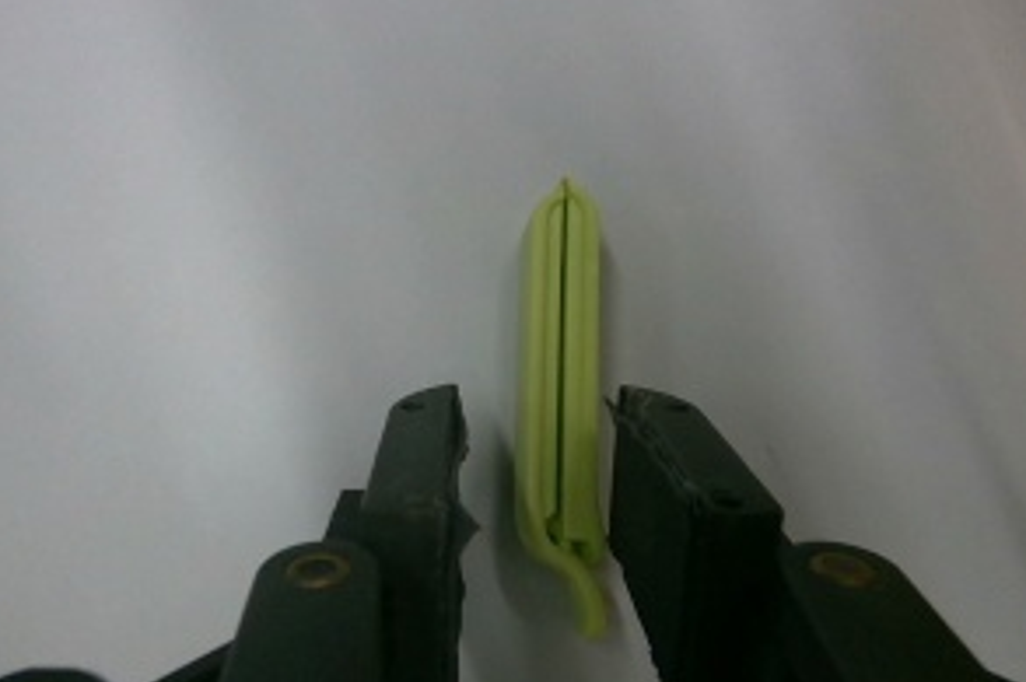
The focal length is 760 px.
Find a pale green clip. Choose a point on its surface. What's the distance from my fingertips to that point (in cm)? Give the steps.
Where the fingertips would meet: pixel (535, 449), depth: about 11.2 cm
Pale green clip: pixel (565, 382), depth: about 11.0 cm
Ahead = object depth - fingertip depth = 11.0 - 11.2 = -0.2 cm
Right of the fingertips: about 0.4 cm
Down from the fingertips: about -1.0 cm
Distance = sqrt(ahead^2 + right^2 + down^2) = sqrt((-0.2)^2 + 0.4^2 + (-1.0)^2) = 1.1 cm
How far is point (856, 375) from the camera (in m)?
0.126
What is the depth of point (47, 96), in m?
0.122
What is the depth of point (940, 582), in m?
0.123
